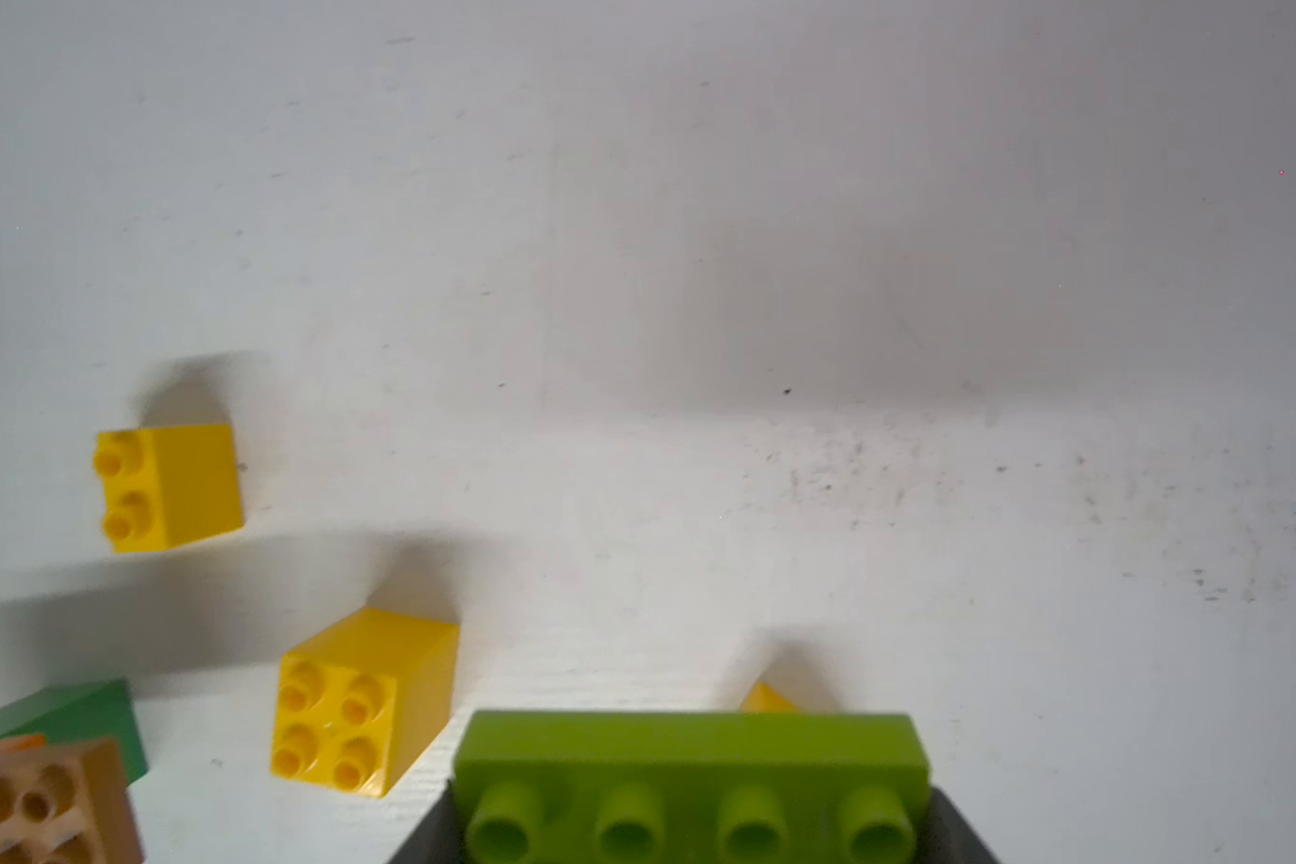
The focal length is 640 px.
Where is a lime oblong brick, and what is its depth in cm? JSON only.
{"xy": [648, 827], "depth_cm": 7.7}
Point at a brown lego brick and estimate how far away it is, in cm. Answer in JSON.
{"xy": [5, 827], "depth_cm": 15.4}
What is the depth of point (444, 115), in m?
0.190
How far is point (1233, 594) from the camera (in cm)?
19.0
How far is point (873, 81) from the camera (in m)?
0.184
